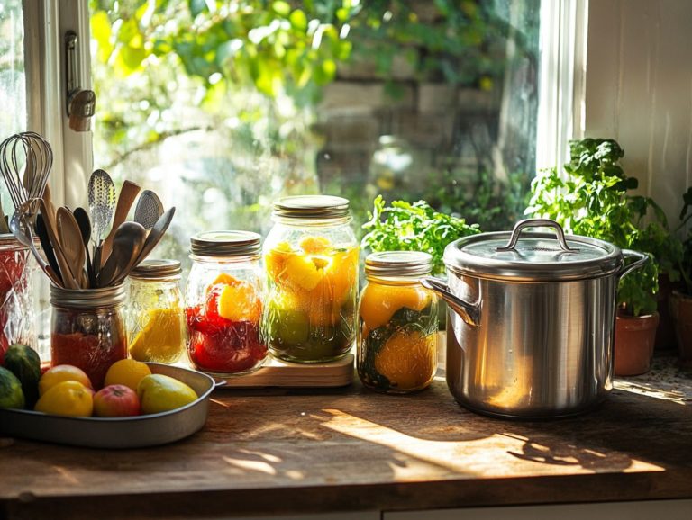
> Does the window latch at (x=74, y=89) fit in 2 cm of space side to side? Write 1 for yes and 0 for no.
0
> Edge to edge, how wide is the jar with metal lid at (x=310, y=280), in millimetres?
105 mm
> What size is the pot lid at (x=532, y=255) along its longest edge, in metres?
0.192 m
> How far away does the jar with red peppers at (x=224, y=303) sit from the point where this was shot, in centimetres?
151.7 cm
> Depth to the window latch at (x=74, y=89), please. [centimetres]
164.8 cm
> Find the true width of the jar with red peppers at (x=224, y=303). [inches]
3.3 in
